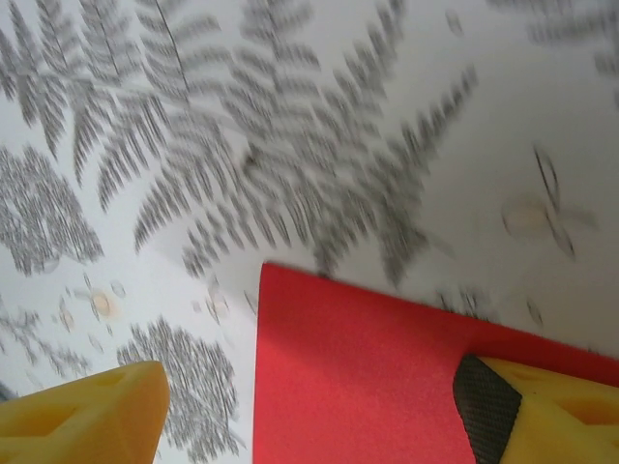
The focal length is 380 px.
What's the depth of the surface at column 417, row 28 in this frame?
Looks like 7.4 cm.
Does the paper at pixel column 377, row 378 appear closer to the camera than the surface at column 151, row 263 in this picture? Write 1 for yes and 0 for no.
1
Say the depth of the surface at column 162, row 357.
13.8 cm from the camera.
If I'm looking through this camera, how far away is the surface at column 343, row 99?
8.4 cm, roughly.
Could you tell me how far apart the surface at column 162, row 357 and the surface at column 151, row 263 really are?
I'd say 3.8 cm.
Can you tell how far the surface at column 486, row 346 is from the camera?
I'd say 8.7 cm.
